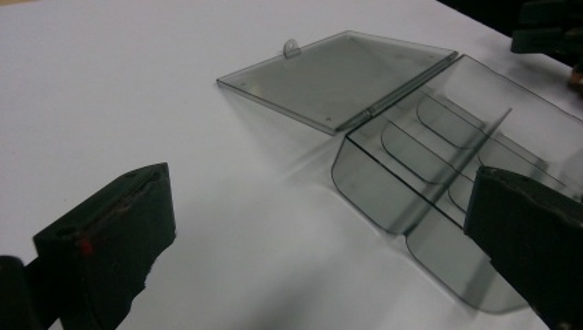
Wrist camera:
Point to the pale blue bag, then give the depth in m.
There isn't a pale blue bag in this view.
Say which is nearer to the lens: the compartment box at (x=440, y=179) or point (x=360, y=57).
That would be the compartment box at (x=440, y=179).
